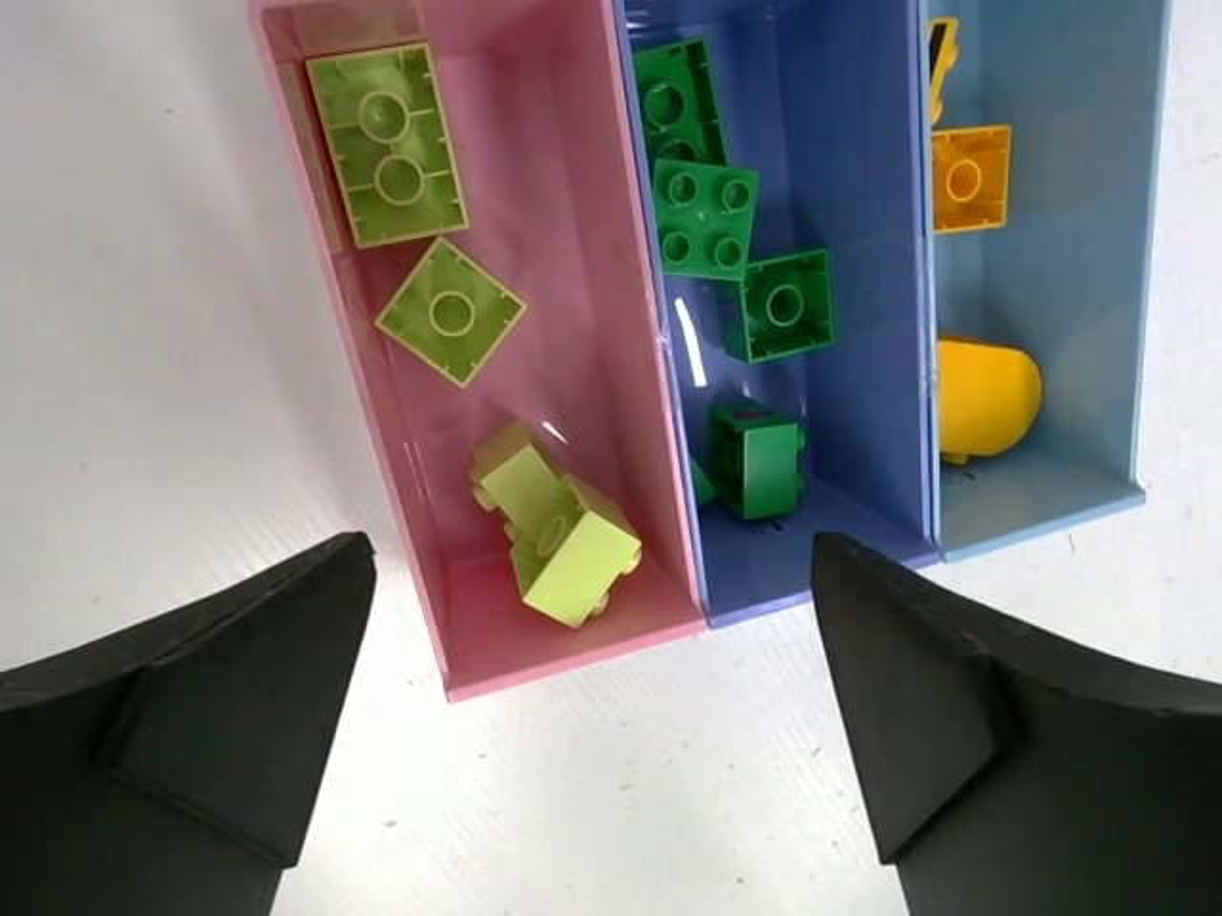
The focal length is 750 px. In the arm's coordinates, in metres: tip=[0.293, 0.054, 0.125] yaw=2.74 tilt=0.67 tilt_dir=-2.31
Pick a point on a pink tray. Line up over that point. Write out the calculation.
Pink tray: at (527, 67)
Spot straight below the gripper: (529, 455)
Gap right in the picture ≈ 0.007 m
Gap up in the picture ≈ 0.112 m
Picture right, in the arm's axes = (cos(yaw), sin(yaw)) = (cos(2.74), sin(2.74)) = (-0.920, 0.391)
Picture up, in the arm's axes = (-sin(yaw), cos(yaw)) = (-0.391, -0.920)
Move = gap right · picture right + gap up · picture up = 0.007 · (-0.920, 0.391) + 0.112 · (-0.391, -0.920) = (-0.050, -0.100) m
New position = tip + move = (0.293, 0.054) + (-0.050, -0.100) = (0.243, -0.046) m
Distance to move = √((-0.050)² + (-0.100)²) = 0.112 m
Already lined up (within 0.02 m)? 0.112 ≥ 0.02, so no
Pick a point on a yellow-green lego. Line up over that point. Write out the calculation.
Yellow-green lego: at (566, 567)
Spot straight below the gripper: (529, 455)
Gap right in the picture ≈ 0.005 m
Gap up in the picture ≈ -0.024 m
Picture right, in the arm's axes = (cos(yaw), sin(yaw)) = (cos(2.74), sin(2.74)) = (-0.920, 0.391)
Picture up, in the arm's axes = (-sin(yaw), cos(yaw)) = (-0.391, -0.920)
Move = gap right · picture right + gap up · picture up = 0.005 · (-0.920, 0.391) + (-0.024) · (-0.391, -0.920) = (0.005, 0.024) m
New position = tip + move = (0.293, 0.054) + (0.005, 0.024) = (0.298, 0.078) m
Distance to move = √(0.005² + 0.024²) = 0.025 m
Already lined up (within 0.02 m)? 0.025 ≥ 0.02, so no
